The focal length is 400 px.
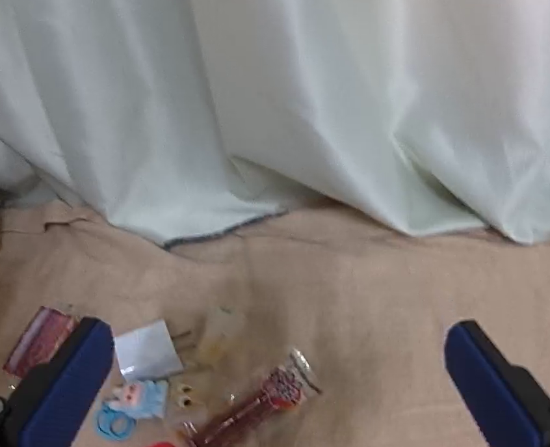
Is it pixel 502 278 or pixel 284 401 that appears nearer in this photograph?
pixel 284 401

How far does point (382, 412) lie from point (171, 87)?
1.079ft

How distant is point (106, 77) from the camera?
336 millimetres

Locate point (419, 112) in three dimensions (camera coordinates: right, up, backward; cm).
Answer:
(12.9, 9.9, -33.2)

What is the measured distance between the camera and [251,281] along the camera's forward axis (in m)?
0.351

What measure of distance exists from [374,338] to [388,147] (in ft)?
0.524

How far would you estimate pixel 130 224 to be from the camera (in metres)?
0.415

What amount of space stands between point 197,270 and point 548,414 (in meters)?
0.329

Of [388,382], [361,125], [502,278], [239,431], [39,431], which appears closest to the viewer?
[39,431]

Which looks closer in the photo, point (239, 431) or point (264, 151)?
point (239, 431)

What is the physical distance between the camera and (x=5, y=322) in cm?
32.1

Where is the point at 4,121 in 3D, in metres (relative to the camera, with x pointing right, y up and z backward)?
(-0.279, 0.101, -0.332)

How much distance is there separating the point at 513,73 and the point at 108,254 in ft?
1.358

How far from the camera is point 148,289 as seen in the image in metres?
0.351

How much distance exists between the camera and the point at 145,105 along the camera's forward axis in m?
0.362

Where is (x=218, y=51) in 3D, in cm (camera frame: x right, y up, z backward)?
(-4.3, 12.9, -27.8)

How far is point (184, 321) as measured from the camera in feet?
1.059

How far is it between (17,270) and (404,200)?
0.411 m

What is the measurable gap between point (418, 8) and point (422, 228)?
0.201 m

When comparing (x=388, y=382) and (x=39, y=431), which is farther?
(x=388, y=382)

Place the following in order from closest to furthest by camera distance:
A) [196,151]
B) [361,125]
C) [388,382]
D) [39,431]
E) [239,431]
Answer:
1. [39,431]
2. [239,431]
3. [388,382]
4. [361,125]
5. [196,151]

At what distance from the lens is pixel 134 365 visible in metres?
0.266

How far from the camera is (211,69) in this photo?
29.5 centimetres
